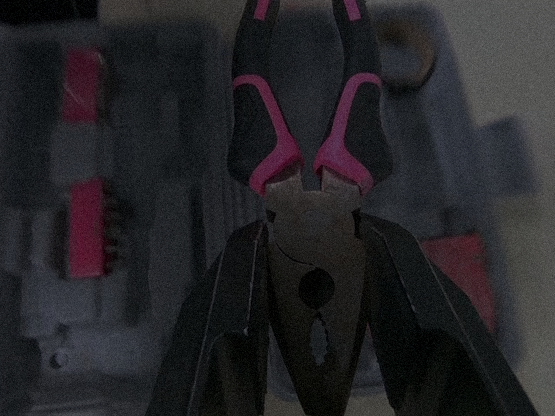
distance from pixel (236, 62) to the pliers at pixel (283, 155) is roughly three centimetres
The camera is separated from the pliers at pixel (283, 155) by nine centimetres.
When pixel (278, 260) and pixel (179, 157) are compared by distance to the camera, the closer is pixel (278, 260).
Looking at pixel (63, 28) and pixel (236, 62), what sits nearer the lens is pixel (236, 62).
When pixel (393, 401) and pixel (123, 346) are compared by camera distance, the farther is pixel (123, 346).
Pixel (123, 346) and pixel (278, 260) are twelve centimetres apart.
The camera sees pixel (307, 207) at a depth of nine centimetres.
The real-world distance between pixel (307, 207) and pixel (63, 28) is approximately eighteen centimetres.
